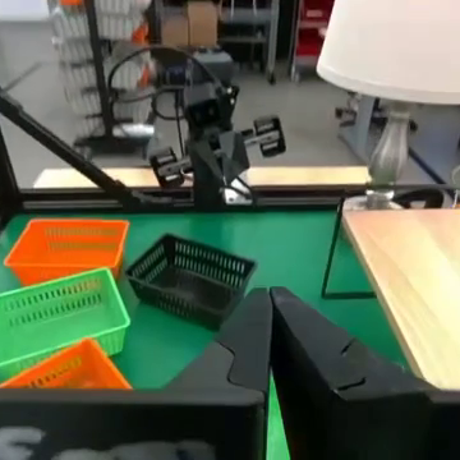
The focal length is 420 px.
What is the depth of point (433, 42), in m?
0.459
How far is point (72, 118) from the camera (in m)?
3.142
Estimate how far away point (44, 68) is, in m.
4.232
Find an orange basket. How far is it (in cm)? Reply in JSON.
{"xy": [64, 247], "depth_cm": 65.2}
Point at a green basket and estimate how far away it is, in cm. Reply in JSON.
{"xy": [53, 313], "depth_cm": 54.1}
